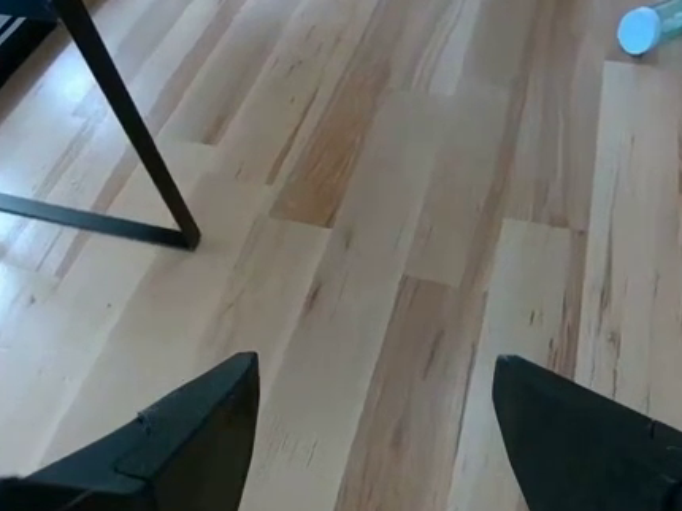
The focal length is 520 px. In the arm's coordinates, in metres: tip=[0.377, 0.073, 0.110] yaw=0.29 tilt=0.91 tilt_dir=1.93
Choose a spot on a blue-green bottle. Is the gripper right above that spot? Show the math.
Blue-green bottle: at (651, 26)
Spot straight below the gripper: (392, 490)
Offset right in the image ≈ 0.174 m
Offset up in the image ≈ 0.264 m
Image right, in the arm's axes = (cos(yaw), sin(yaw)) = (cos(0.29), sin(0.29)) = (0.958, 0.286)
Image up, in the arm's axes = (-sin(yaw), cos(yaw)) = (-0.286, 0.958)
Move = offset right × image right + offset up × image up = 0.174 × (0.958, 0.286) + 0.264 × (-0.286, 0.958) = (0.091, 0.303) m
Goal = tip + move = (0.377, 0.073) + (0.091, 0.303) = (0.468, 0.376) m
Distance to move = √(0.091² + 0.303²) = 0.316 m
Lined up (within 0.02 m)? 0.316 ≥ 0.02, so no
